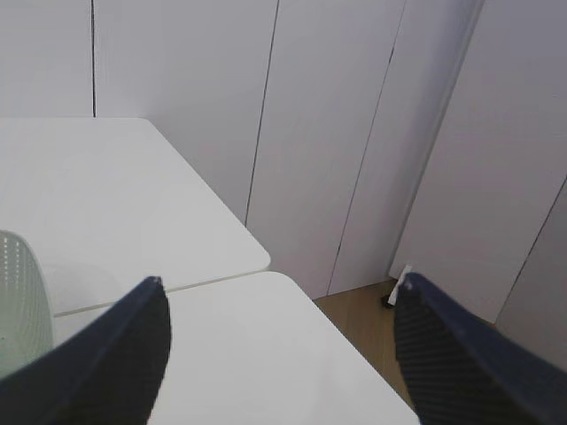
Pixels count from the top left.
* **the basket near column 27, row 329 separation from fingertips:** 33.4 cm.
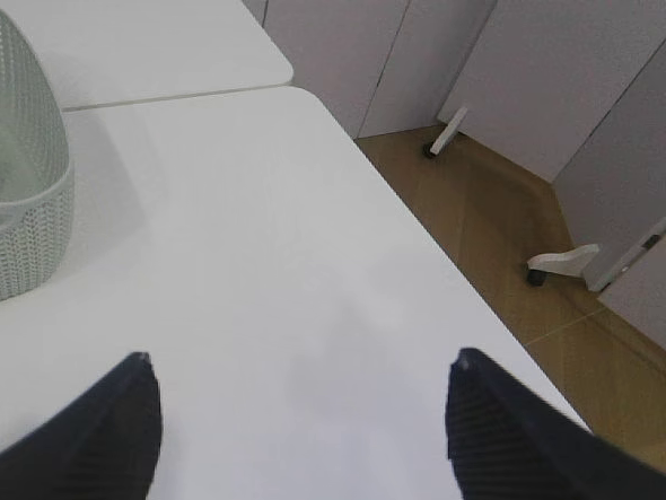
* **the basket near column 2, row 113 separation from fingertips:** 41.0 cm.
